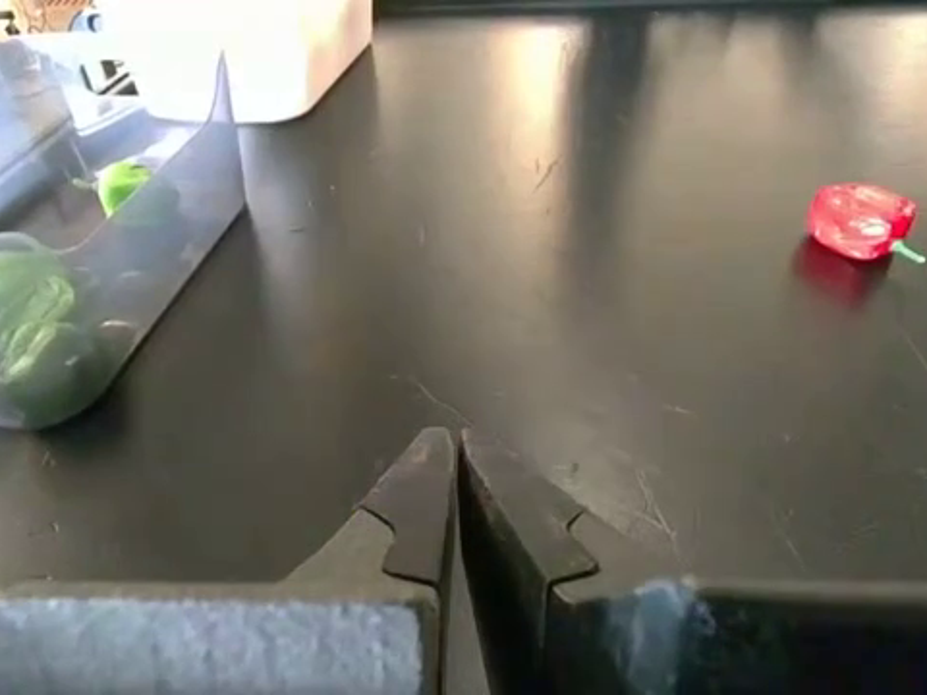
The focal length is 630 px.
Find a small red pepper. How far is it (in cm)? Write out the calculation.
Position in the image: (864, 215)
Endpoints: (864, 260), (869, 186)
Apparent size = √((869 - 864)² + (260 - 186)²) = 74 px
Physical size ≈ 3.1 cm
Distance from the camera = focal length × physical size / apparent size = 630 × 3.1 / 74 = 26.4 cm
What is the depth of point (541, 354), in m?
0.233
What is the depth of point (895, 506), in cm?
17.6
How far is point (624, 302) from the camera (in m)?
0.251
